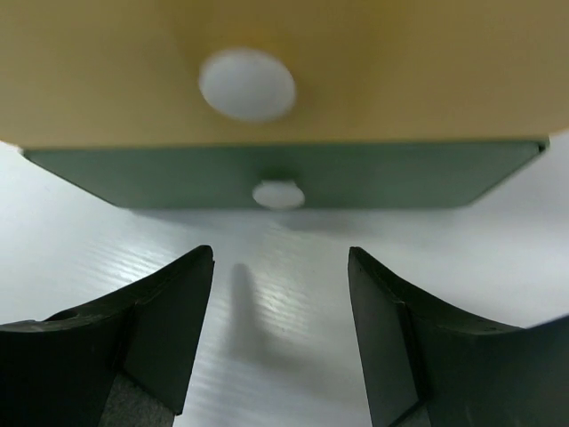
end effector lateral offset to the green drawer at pixel [396, 173] (centimetres): 5 right
fingers to the green drawer at pixel [396, 173] forward along the approach axis (centimetres): 2
